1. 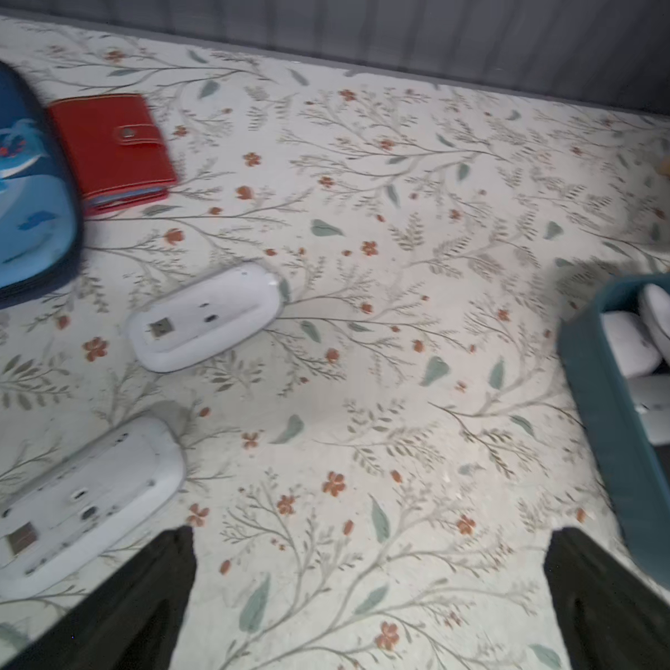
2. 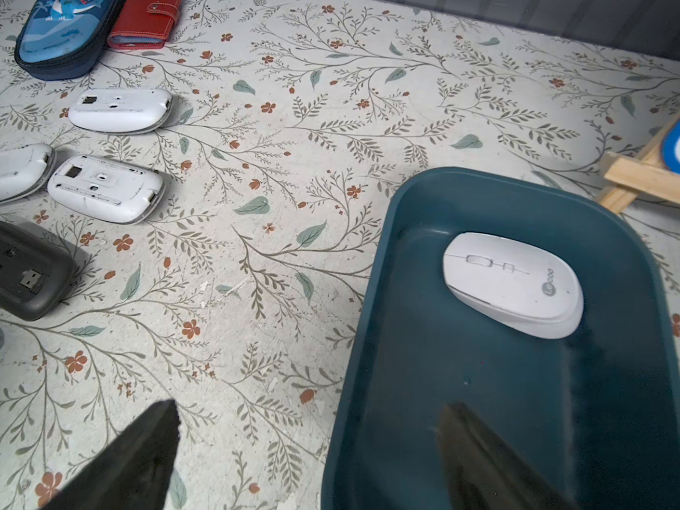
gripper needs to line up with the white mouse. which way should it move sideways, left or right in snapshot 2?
right
